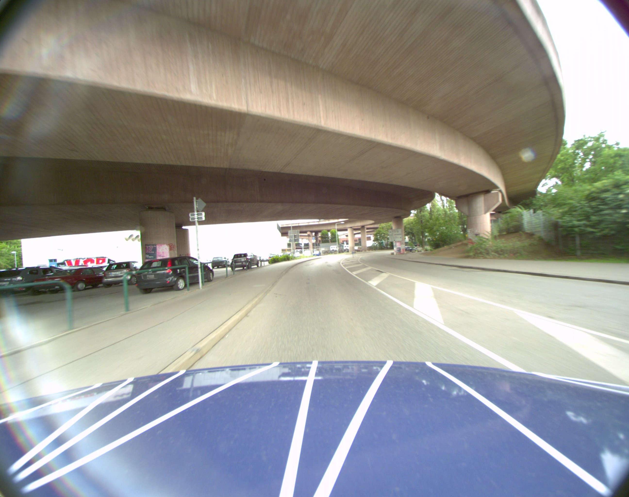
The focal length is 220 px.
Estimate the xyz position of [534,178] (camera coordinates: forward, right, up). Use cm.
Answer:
(2951, 2928, 968)

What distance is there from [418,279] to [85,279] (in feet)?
62.8

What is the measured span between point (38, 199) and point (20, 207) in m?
0.81

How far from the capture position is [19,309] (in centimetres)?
900

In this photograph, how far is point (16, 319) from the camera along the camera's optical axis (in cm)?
689

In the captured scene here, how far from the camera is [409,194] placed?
104 feet

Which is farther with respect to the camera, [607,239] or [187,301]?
[607,239]

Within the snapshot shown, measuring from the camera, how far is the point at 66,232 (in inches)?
732

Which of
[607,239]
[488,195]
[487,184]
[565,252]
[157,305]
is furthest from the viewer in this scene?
[488,195]

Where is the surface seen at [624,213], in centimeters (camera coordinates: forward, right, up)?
(1096, 1532, 188)

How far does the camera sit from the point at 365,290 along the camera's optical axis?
8.63 metres

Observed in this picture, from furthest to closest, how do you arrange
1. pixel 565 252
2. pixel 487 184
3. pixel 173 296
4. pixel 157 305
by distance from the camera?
1. pixel 487 184
2. pixel 565 252
3. pixel 173 296
4. pixel 157 305

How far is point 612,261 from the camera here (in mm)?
11590

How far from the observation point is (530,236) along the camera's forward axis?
2070 cm

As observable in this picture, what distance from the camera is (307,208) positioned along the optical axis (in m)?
21.4

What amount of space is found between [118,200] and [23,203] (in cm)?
407

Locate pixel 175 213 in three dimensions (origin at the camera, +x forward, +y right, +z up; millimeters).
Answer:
(16955, -10788, 2857)

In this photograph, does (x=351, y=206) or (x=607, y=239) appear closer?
(x=607, y=239)

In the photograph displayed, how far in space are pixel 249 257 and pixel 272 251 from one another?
55318 mm

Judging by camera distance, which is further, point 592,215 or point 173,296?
point 592,215

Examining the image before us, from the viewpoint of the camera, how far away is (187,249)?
2152cm

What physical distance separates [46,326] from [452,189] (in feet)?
79.7

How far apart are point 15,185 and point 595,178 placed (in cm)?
6293
